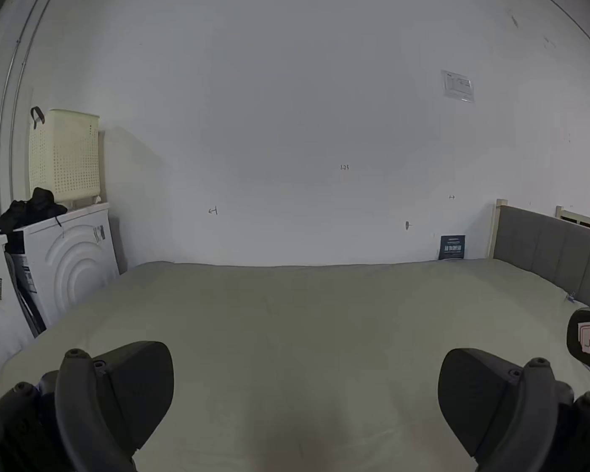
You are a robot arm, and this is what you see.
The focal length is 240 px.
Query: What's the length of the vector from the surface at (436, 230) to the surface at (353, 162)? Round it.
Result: around 0.59 meters
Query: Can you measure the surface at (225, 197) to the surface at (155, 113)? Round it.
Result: around 0.61 meters
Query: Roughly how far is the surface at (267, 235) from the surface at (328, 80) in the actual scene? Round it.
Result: around 0.81 meters
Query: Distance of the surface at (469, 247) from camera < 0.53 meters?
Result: no
